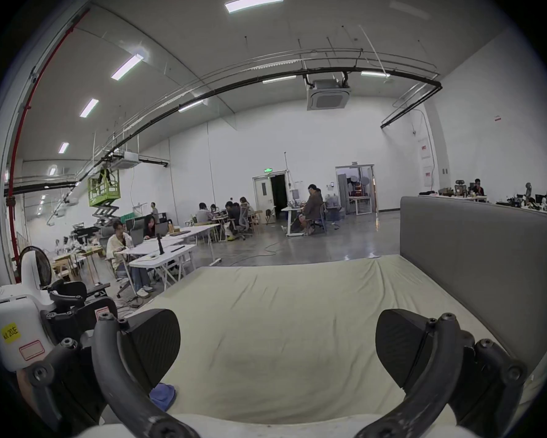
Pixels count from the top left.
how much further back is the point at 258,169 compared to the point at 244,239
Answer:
7.0 feet
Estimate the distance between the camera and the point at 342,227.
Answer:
16.1 feet
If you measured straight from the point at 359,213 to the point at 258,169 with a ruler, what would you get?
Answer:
15.2 feet
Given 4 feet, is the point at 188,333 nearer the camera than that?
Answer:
Yep
